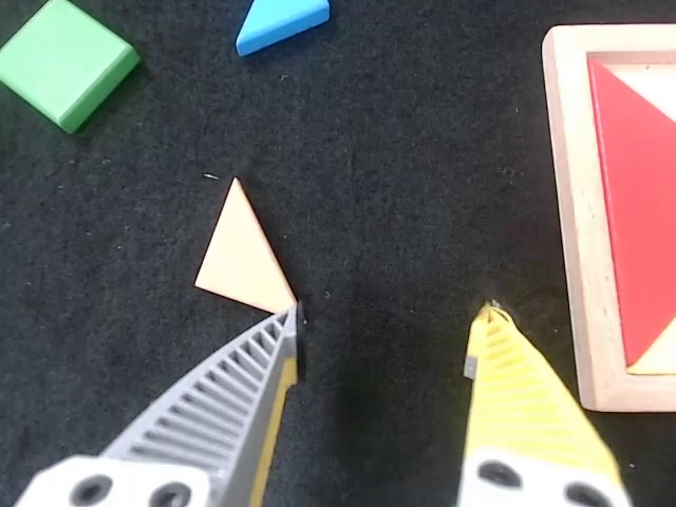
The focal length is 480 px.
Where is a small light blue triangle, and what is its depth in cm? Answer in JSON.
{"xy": [283, 19], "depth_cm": 16.0}
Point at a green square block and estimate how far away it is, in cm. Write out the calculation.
Position in the image: (67, 62)
Edges: (23, 26), (106, 98)
Size in pixels = √((106 - 23)² + (98 - 26)²) = 110 px
Real size ≈ 3.7 cm
Distance = focal length × real size / size in pixels = 480 × 3.7 / 110 = 16.1 cm
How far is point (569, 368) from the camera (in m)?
0.14
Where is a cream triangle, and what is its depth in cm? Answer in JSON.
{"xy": [244, 259], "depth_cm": 14.1}
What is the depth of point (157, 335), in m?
0.14
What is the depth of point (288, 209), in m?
0.15
